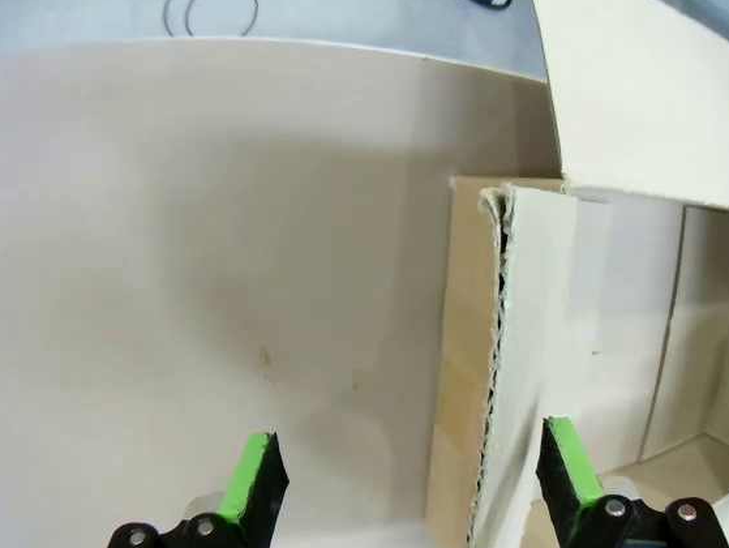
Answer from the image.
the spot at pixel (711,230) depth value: 349 mm
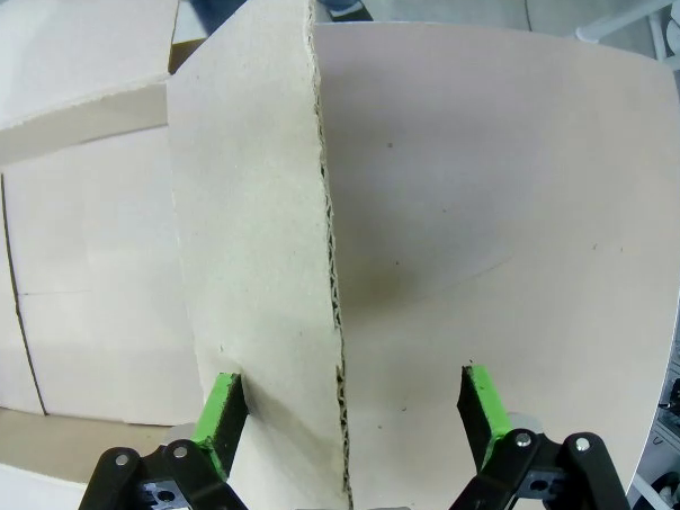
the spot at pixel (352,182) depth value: 288 mm
